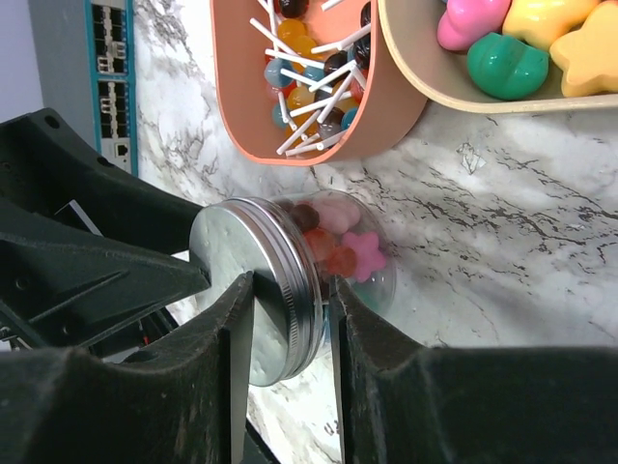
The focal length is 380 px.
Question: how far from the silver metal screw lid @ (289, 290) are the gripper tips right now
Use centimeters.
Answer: ~1.1 cm

